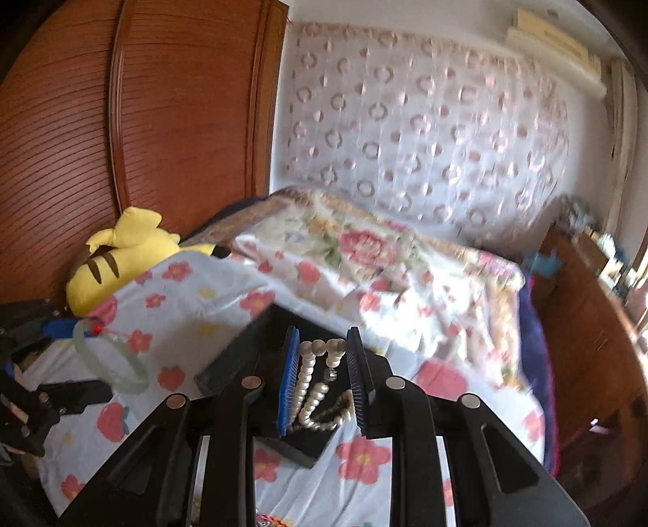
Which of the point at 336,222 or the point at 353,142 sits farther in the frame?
the point at 353,142

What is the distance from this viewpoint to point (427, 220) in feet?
6.085

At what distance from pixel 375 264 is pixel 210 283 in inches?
27.22

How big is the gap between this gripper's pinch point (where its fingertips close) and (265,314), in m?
0.152

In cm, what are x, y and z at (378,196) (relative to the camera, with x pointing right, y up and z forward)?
(44.8, 63.0, 193.2)

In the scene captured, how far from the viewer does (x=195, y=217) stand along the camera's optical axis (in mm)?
987

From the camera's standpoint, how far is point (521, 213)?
1.413 metres

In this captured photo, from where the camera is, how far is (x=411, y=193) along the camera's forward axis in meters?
1.803

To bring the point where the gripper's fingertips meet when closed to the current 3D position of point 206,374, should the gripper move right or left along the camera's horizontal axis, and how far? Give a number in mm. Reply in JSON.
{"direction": "left", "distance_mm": 108}

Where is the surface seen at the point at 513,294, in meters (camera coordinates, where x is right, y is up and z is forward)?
(0.839, -0.091, 0.860)

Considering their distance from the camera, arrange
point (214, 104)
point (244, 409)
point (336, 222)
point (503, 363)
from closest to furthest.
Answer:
point (244, 409) < point (503, 363) < point (214, 104) < point (336, 222)

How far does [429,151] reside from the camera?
5.137 feet

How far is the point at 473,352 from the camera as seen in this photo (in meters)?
0.596

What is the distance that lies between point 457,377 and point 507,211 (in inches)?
71.36

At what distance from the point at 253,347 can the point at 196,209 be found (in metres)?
0.930

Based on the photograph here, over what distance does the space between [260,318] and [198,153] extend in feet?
3.008

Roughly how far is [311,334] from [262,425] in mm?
196

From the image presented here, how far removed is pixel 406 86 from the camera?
4.467 ft

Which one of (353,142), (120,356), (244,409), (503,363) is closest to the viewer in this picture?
(244,409)

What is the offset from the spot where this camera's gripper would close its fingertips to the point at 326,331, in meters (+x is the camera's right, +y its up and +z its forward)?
(0.003, -0.023, 0.123)

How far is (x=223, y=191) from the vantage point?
1.088 metres

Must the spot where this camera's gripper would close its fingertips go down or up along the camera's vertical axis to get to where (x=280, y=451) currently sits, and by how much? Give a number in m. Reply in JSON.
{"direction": "down", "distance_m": 0.126}

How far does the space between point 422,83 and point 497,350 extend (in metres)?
1.746

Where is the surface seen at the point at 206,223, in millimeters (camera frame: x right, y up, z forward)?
(-522, 222, 1020)

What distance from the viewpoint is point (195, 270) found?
0.388 m

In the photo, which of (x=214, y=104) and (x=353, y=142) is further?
(x=353, y=142)
